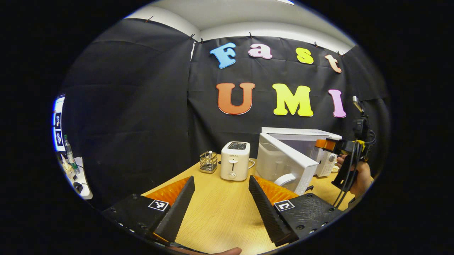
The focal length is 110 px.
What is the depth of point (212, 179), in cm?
46.9
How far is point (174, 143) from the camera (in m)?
0.83
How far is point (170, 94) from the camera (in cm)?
75.9
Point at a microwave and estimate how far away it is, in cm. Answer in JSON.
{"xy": [292, 160], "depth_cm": 17.3}
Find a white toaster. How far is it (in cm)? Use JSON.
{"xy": [235, 149], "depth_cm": 46.7}
